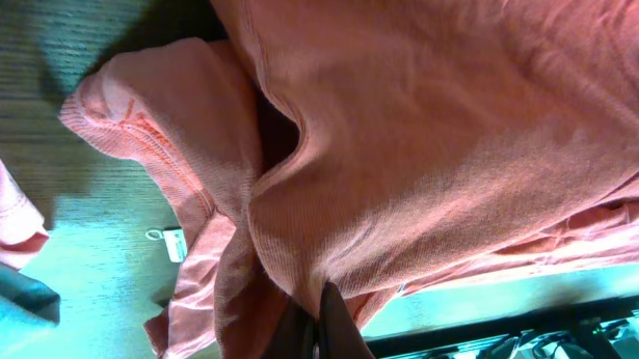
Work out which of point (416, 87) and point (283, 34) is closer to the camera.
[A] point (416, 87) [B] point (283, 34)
B
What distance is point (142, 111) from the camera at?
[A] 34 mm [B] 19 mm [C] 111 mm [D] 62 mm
C
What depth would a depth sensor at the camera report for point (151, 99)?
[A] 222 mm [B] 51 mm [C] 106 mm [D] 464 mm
C
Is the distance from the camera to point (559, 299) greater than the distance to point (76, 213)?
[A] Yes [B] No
A
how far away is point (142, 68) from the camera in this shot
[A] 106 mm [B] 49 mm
A
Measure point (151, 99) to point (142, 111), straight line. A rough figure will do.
8 mm
